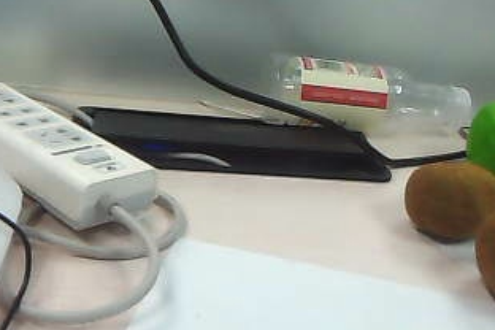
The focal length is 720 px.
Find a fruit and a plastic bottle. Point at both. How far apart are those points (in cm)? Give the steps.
Fruit: pixel (448, 195), depth ≈ 49.8 cm
Plastic bottle: pixel (370, 97), depth ≈ 65.4 cm
Offset in the image plane ≈ 8.6 cm
Depth offset = 65.4 − 49.8 = 15.6 cm
Total distance = √(offset in the image plane² + depth offset²) = √(8.6² + 15.6²) = 17.8 cm
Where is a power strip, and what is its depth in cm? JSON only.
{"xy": [70, 168], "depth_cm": 44.3}
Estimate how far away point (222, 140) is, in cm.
59.8
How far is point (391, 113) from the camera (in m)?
0.675
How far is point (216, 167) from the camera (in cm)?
57.2
